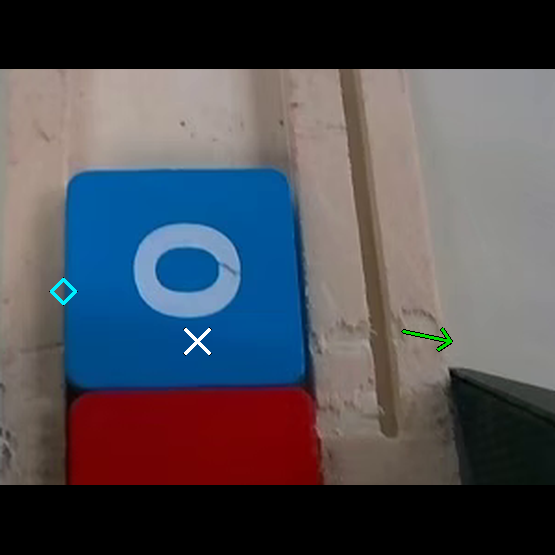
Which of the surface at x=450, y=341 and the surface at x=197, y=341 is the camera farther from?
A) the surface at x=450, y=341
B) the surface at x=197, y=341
A) the surface at x=450, y=341
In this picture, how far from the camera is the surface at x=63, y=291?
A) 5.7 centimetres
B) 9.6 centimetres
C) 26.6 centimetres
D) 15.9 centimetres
B) 9.6 centimetres
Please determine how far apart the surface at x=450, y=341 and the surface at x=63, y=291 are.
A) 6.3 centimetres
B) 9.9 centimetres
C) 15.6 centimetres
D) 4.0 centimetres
A) 6.3 centimetres
